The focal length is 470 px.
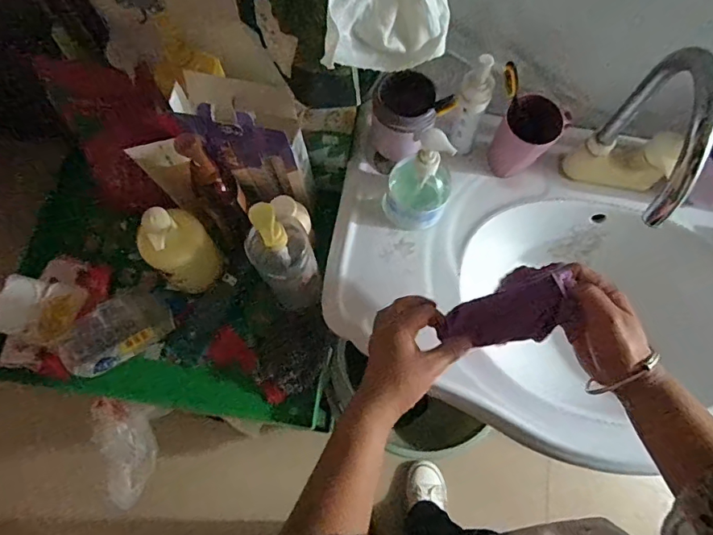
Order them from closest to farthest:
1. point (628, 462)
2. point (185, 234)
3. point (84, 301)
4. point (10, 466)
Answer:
point (628, 462), point (185, 234), point (84, 301), point (10, 466)

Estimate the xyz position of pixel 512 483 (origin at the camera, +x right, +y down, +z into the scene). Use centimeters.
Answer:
(46.7, 64.5, 139.4)

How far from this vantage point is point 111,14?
649 mm

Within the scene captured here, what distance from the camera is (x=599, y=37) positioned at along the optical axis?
563 mm

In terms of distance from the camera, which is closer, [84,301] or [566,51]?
[566,51]

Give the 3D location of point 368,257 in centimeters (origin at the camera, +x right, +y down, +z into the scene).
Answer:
(1.7, -1.4, 66.3)

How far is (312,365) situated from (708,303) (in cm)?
56.3

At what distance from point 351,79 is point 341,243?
223 millimetres

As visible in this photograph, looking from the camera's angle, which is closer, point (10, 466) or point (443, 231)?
point (443, 231)

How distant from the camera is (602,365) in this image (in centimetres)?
41.5

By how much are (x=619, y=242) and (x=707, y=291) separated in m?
0.131

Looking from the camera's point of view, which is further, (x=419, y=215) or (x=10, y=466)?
(x=10, y=466)

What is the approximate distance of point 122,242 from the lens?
75.5cm

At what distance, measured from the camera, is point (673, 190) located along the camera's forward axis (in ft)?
1.448

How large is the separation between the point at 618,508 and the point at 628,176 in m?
1.075

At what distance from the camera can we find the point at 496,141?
67.9 centimetres

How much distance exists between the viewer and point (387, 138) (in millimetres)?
679

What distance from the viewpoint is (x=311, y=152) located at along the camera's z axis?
0.707 metres

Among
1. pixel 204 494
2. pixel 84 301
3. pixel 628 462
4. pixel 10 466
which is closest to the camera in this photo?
pixel 628 462

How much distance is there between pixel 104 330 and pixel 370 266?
387mm

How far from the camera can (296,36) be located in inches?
18.89

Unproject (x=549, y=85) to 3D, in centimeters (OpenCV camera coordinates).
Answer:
(26.3, -24.9, 63.7)

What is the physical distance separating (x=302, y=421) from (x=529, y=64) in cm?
57.7
